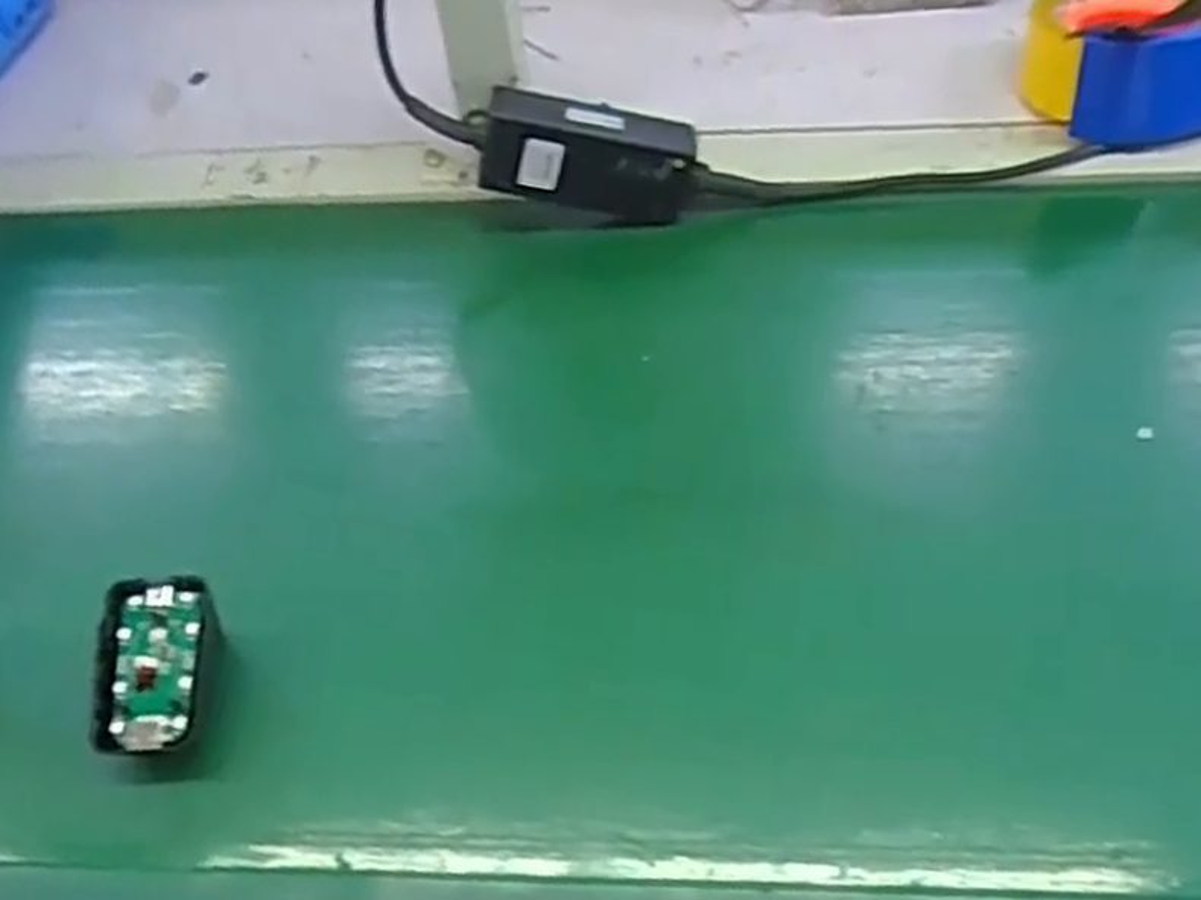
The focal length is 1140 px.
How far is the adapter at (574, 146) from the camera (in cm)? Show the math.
Edge pixels: (485, 133), (694, 180)
Real size ≈ 11.7 cm
Size in the image = √((694 − 485)² + (180 − 133)²) = 214 px
Distance from the camera = focal length × real size / size in the image = 1140 × 11.7 / 214 = 62.3 cm
